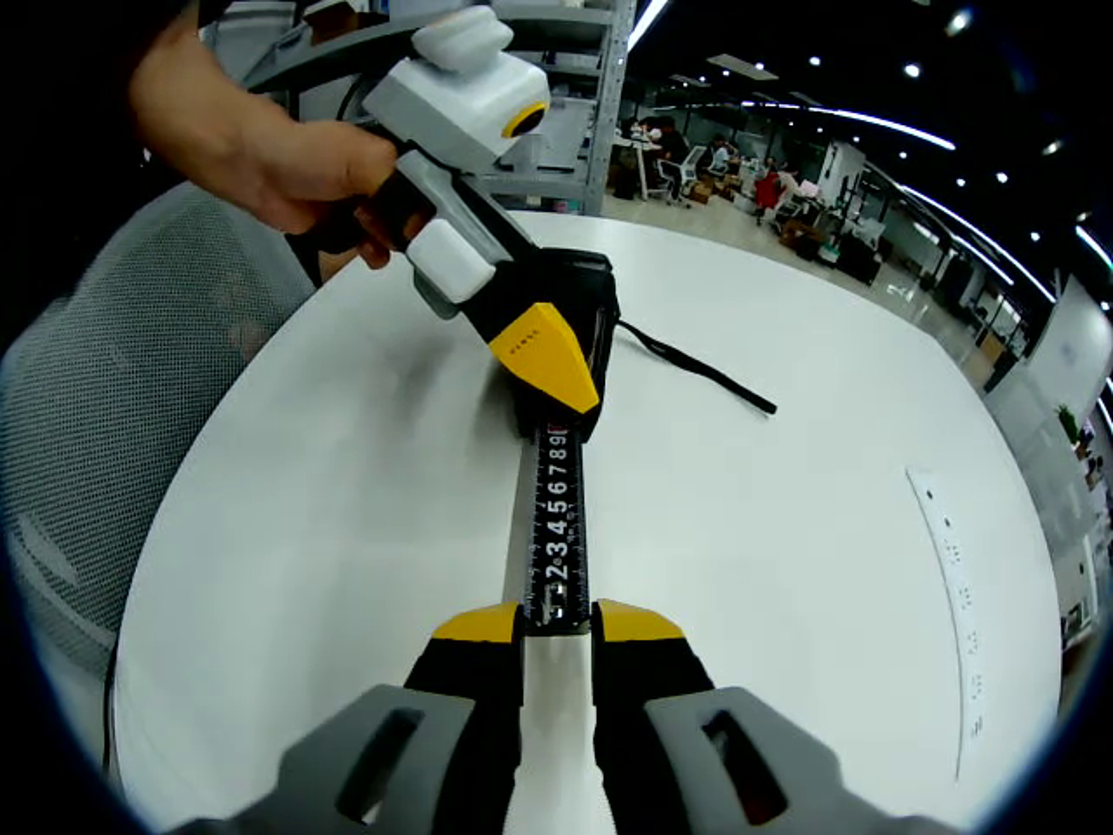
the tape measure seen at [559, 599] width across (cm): 2.0
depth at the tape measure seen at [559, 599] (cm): 11.6
